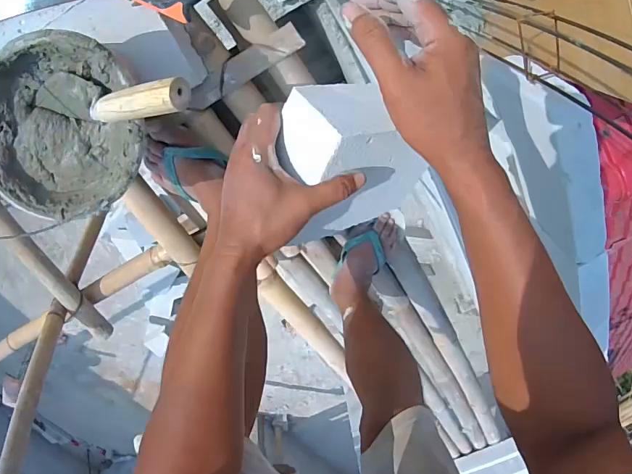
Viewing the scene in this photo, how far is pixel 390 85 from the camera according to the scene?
274 mm

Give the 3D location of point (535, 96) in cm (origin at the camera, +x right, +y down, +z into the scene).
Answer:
(30.8, -20.0, 55.1)

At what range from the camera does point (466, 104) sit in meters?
0.274

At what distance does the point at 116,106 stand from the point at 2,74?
18.6 centimetres

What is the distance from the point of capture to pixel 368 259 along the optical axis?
93.5cm

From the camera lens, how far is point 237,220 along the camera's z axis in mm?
386

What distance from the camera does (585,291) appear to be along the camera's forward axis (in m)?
0.725

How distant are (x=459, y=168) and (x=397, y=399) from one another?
1.434ft

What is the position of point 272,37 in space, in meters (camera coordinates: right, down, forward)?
(-0.064, -0.308, 0.638)

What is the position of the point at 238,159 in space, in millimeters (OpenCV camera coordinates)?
(-71, -73, 407)

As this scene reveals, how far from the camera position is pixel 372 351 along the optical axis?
709 mm

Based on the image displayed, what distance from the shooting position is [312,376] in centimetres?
357.9

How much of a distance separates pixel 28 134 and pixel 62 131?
0.158 feet

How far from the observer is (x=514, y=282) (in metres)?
0.289

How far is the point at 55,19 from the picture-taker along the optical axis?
0.500m
